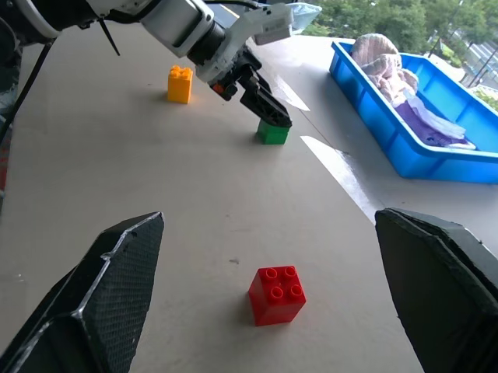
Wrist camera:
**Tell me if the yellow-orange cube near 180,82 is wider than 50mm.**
nope

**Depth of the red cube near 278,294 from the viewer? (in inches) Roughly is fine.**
9in

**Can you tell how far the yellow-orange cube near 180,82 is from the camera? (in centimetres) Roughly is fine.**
40cm

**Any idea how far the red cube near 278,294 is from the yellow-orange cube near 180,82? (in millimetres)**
302mm

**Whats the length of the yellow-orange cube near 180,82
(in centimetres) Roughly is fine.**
5cm

